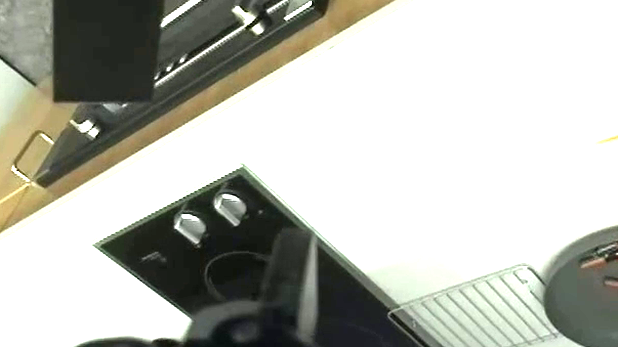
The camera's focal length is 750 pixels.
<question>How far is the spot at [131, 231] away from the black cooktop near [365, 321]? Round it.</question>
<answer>The straight-line distance between the spot at [131, 231] and the black cooktop near [365, 321] is 34 cm.</answer>
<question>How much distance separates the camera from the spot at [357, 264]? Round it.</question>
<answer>The spot at [357, 264] appears at a camera distance of 100 cm.</answer>
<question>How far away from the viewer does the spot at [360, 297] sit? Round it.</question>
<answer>The z-distance from the camera to the spot at [360, 297] is 103 cm.</answer>
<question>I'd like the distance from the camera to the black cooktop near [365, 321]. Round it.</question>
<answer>The image puts the black cooktop near [365, 321] at a depth of 106 cm.</answer>
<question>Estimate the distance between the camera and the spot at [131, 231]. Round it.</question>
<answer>The estimated depth of the spot at [131, 231] from the camera is 103 cm.</answer>
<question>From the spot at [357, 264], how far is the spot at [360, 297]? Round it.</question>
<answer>The distance from the spot at [357, 264] to the spot at [360, 297] is 6 cm.</answer>
